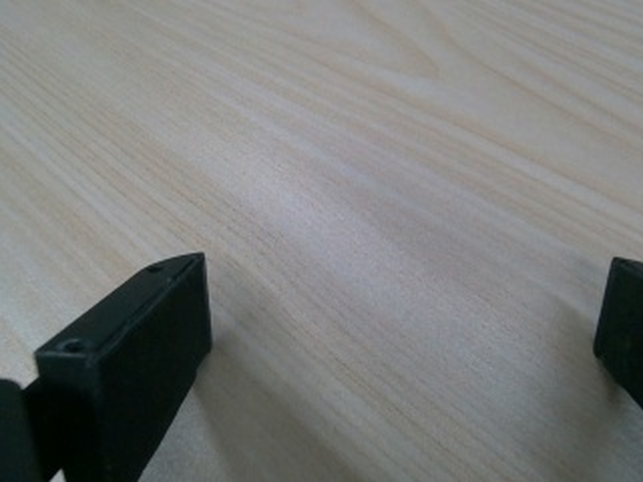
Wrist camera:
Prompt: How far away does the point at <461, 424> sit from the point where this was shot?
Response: 9 cm

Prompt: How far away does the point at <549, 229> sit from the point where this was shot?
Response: 11 cm

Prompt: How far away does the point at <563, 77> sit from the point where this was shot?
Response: 13 cm

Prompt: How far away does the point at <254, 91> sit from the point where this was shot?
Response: 14 cm

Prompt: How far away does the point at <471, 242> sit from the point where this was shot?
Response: 11 cm

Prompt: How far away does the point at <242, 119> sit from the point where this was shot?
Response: 13 cm

